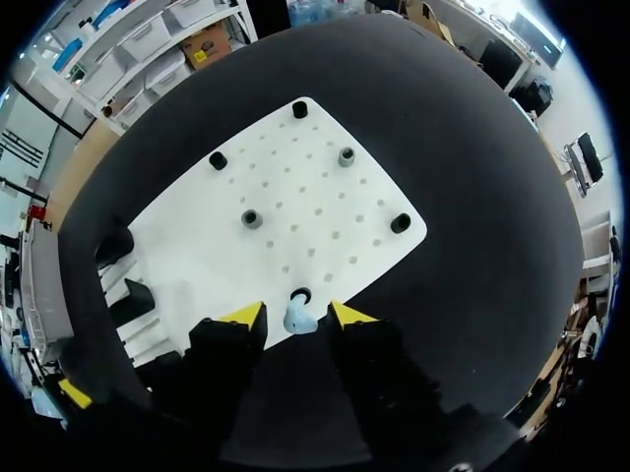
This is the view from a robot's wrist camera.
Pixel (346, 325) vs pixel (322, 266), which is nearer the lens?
Of pixel (346, 325) and pixel (322, 266), the camera is closer to pixel (346, 325).
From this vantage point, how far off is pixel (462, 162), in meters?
Along the camera's viewing axis, pixel (462, 162) is 0.144 metres out.
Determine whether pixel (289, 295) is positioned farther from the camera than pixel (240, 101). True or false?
False.
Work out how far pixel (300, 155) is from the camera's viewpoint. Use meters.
From where the picture was taken, pixel (300, 155) is about 0.151 metres away.
